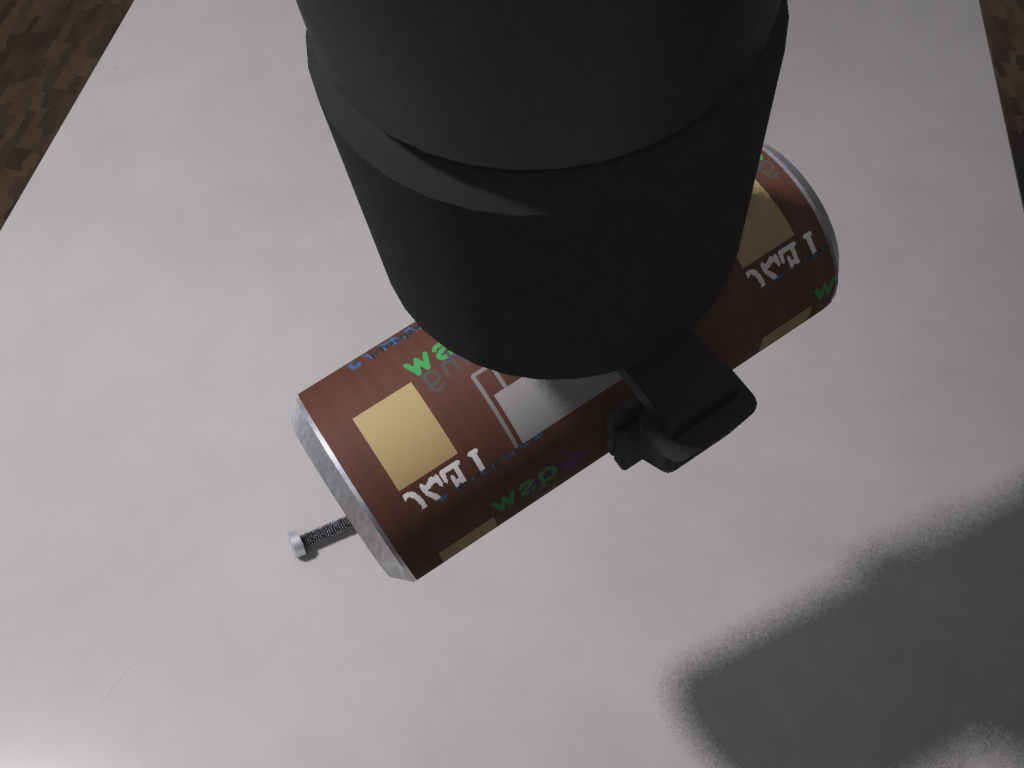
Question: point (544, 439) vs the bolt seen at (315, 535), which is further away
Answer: Looks like the bolt seen at (315, 535).

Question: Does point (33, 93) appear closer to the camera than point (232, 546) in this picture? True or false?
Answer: False.

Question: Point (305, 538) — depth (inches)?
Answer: Its depth is about 16.7 in.

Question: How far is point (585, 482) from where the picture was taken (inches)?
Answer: The depth is 18.0 in.

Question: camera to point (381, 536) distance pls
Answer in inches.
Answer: The camera is 8.8 in from point (381, 536).

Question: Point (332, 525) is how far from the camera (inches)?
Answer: Looks like 16.9 in.

